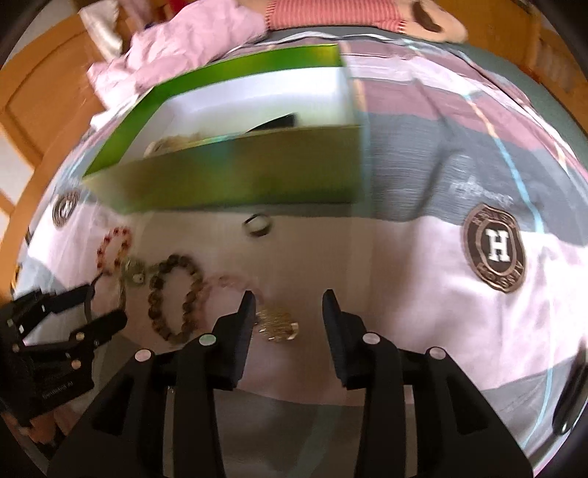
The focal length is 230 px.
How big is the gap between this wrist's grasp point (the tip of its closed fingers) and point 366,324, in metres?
0.050

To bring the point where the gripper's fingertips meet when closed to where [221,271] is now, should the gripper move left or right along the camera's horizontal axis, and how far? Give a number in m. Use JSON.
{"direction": "left", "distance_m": 0.053}

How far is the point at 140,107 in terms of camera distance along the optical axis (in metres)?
0.229

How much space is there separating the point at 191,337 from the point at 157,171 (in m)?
0.129

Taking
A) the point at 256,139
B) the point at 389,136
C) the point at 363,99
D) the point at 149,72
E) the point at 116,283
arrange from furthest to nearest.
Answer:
the point at 149,72
the point at 363,99
the point at 389,136
the point at 116,283
the point at 256,139

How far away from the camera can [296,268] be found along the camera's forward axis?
156 millimetres

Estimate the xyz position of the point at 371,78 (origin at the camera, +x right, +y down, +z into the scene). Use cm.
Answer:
(12.9, -25.6, 27.8)

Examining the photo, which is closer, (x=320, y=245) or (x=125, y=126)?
(x=320, y=245)

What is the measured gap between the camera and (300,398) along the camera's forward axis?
0.373ft

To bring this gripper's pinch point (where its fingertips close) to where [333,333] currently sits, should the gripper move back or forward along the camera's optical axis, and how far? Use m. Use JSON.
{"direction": "back", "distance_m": 0.041}

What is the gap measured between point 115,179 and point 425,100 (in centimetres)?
38.5

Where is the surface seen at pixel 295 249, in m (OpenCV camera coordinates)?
(0.003, 0.007, 0.163)

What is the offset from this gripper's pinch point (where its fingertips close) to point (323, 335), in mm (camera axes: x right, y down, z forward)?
(20, 24, 2)

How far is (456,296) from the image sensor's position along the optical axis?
12.4 centimetres

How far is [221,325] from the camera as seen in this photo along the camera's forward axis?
0.285 ft

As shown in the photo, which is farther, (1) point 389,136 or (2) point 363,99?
(2) point 363,99

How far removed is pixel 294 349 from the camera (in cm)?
13.0

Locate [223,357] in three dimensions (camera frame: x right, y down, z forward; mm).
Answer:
(-24, 42, 70)

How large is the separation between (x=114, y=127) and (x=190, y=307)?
0.484 meters

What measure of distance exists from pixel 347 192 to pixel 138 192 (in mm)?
188

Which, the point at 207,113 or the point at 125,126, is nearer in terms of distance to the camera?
the point at 125,126

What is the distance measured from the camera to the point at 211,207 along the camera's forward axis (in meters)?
0.196

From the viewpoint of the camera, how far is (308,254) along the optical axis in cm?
16.0

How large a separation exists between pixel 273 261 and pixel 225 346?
0.091m

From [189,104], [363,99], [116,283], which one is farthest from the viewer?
[189,104]

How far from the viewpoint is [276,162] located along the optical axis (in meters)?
0.141

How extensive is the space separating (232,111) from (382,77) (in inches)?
9.79
